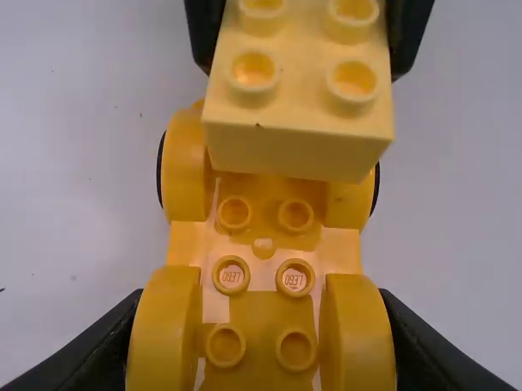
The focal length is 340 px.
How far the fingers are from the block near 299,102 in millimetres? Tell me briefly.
61mm away.

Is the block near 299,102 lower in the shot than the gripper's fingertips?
No.

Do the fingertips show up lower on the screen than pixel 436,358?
No.

